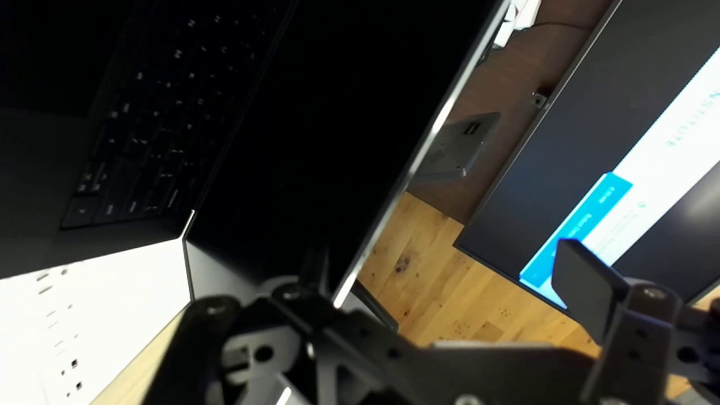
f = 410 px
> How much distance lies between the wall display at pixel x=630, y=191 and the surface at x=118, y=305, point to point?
1366 mm
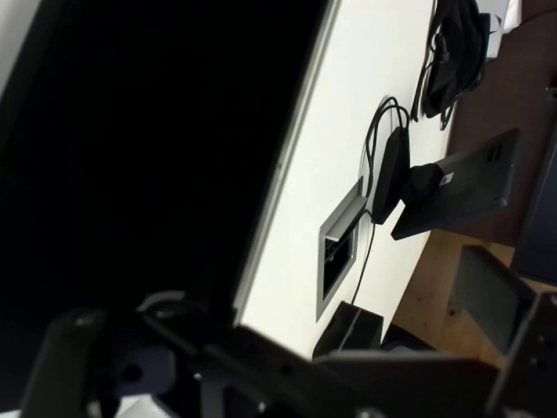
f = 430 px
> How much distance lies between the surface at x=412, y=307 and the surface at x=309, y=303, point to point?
2140 mm
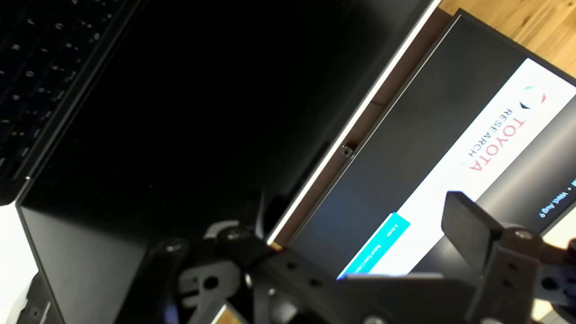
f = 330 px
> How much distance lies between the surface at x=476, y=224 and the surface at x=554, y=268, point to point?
27 mm
